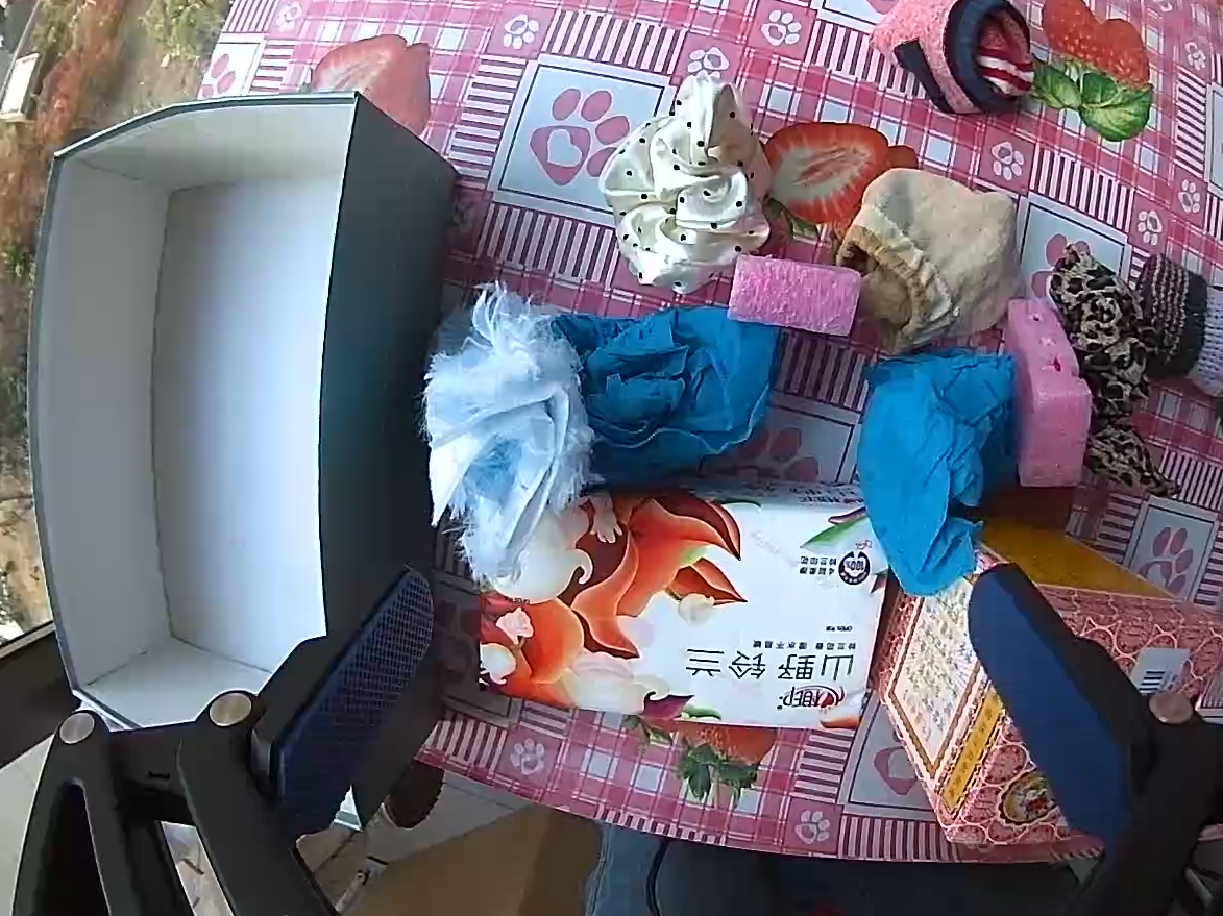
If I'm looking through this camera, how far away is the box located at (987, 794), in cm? 13.7cm from the camera.
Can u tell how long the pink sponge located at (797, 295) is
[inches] About 1.6in.
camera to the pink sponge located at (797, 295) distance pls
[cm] The pink sponge located at (797, 295) sits about 20.7cm away.
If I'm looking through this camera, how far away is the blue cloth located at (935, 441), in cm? Depth: 19.2cm.
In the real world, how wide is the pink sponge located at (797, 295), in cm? It measures about 2.2cm.
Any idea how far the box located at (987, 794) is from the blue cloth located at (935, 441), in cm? About 11.0cm.
